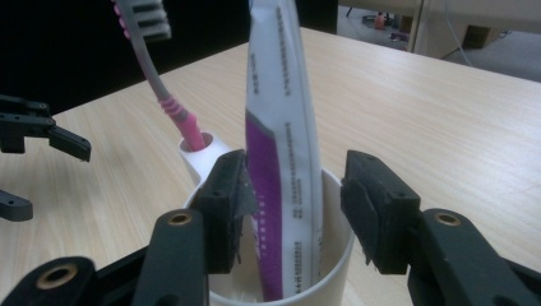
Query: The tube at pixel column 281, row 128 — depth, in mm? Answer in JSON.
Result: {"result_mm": 119}
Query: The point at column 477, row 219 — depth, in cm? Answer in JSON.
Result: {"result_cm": 20.9}
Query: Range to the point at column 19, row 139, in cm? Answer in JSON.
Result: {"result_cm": 25.9}
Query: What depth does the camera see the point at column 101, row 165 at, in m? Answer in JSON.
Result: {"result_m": 0.328}
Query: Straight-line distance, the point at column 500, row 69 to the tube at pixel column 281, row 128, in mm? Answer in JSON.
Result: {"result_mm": 2052}
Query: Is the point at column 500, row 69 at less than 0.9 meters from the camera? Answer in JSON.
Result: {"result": false}
